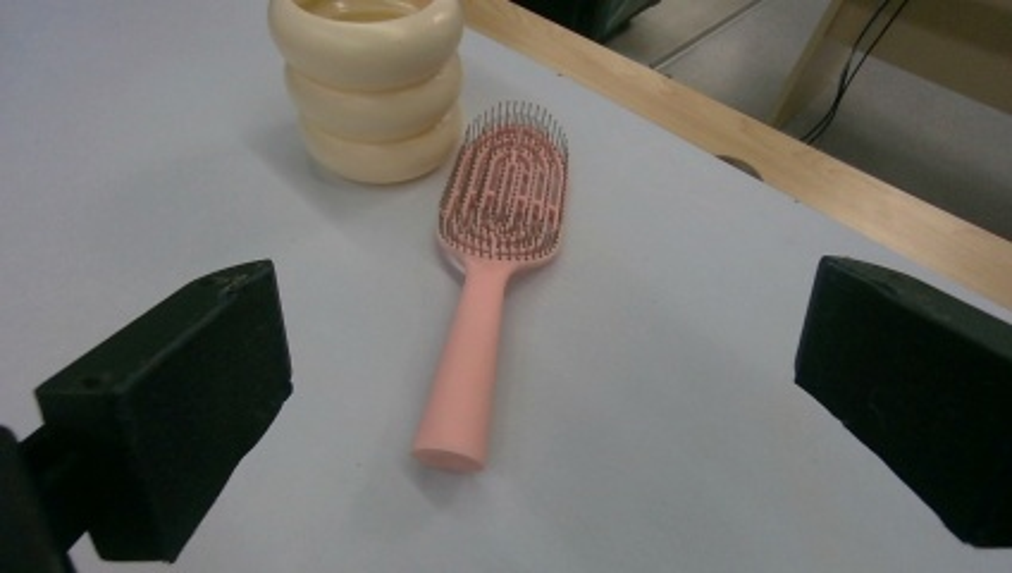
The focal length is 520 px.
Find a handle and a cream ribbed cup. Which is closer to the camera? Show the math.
Handle: pixel (452, 438), depth ~ 20.2 cm
Cream ribbed cup: pixel (366, 51), depth ~ 25.1 cm
Depths: 20.2 < 25.1
Closer to the camera: handle
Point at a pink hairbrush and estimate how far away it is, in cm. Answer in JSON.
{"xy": [504, 196], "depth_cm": 30.9}
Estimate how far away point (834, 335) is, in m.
0.08
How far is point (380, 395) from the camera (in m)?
0.24
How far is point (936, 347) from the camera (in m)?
0.07
